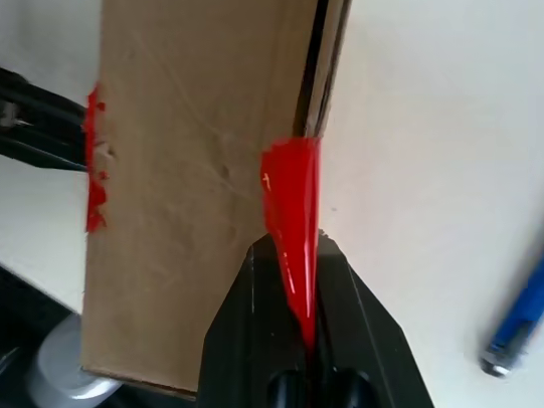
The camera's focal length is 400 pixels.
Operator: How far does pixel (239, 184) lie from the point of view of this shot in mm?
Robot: 100 millimeters
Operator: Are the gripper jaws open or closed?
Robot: closed on a red strip
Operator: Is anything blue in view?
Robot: Yes, there is a blue object at the right edge.
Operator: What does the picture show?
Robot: A black gripper holds a shiny red strip at the edge of a brown cardboard box on a white surface, with a blue object to the right.
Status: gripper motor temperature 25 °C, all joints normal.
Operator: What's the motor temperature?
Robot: 25 °C
